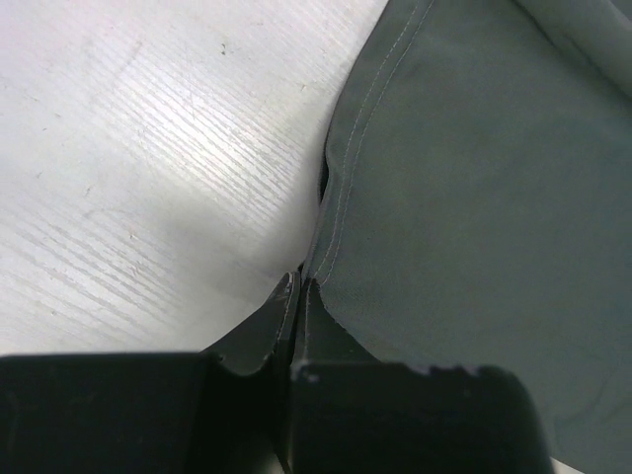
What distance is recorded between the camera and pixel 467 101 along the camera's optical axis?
0.20m

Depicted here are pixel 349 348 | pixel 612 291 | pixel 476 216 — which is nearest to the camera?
pixel 349 348

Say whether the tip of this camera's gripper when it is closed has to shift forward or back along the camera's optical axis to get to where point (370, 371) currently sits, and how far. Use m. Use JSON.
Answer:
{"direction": "back", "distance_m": 0.117}

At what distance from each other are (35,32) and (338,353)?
0.17 meters

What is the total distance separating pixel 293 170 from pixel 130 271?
8.4cm

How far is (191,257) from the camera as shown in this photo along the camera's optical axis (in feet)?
0.56

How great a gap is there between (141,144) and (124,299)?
66 mm

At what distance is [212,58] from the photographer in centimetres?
16.6

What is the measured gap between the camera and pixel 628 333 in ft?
0.80

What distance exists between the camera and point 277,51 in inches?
6.85

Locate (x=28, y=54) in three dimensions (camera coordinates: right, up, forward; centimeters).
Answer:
(-11.0, 7.2, 14.7)

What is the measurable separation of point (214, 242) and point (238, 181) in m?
0.03

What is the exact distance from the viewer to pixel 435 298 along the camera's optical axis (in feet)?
0.68

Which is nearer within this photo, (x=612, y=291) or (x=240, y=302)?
(x=240, y=302)

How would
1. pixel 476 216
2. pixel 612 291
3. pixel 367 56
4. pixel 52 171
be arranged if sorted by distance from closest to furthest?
1. pixel 52 171
2. pixel 367 56
3. pixel 476 216
4. pixel 612 291

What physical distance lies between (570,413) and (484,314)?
0.09 meters

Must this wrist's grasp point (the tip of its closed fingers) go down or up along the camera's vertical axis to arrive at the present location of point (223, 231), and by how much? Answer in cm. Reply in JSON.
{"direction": "up", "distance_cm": 2.2}

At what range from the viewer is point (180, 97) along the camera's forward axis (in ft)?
0.54

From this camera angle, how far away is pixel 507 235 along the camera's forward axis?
214mm

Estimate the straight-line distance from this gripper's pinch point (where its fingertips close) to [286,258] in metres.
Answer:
0.04

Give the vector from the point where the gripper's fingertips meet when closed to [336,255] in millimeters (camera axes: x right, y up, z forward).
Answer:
(16, 10, 38)

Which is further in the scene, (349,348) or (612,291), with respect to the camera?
(612,291)

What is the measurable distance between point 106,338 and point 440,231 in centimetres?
16.7

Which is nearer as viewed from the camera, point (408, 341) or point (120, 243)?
point (120, 243)

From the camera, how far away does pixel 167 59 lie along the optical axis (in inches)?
6.35

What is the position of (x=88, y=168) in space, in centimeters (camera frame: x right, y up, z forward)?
(-9.2, 3.0, 15.7)

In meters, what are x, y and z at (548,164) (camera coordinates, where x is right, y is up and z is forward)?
(0.132, 0.043, 0.216)
